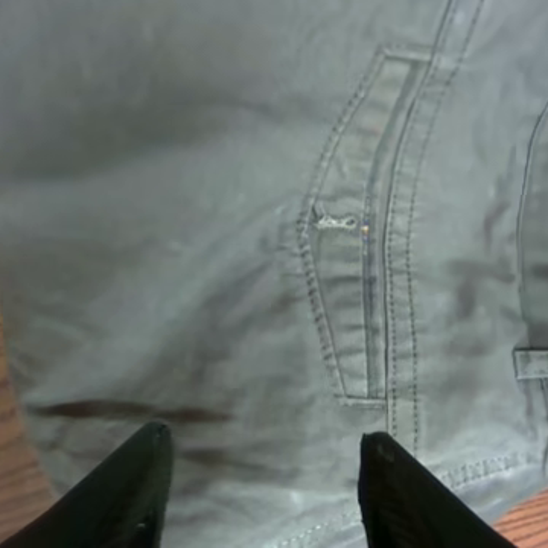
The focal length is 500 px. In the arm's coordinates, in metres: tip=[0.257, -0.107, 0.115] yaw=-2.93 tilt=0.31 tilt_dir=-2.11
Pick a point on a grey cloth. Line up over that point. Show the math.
Grey cloth: pixel (293, 180)
Where the gripper would land: (211, 302)
Gap right in the image ≈ 0.035 m
Gap up in the image ≈ 0.047 m
Image right, in the arm's axes = (cos(yaw), sin(yaw)) = (cos(-2.93), sin(-2.93)) = (-0.978, -0.210)
Image up, in the arm's axes = (-sin(yaw), cos(yaw)) = (0.210, -0.978)
Move = gap right * image right + gap up * image up = 0.035 * (-0.978, -0.210) + 0.047 * (0.210, -0.978) = (-0.024, -0.053) m
New position = tip + move = (0.257, -0.107) + (-0.024, -0.053) = (0.233, -0.160) m
Distance to move = sqrt((-0.024)^2 + (-0.053)^2) = 0.058 m
Lined up before the move (within 0.02 m)? 0.058 >= 0.02, so no
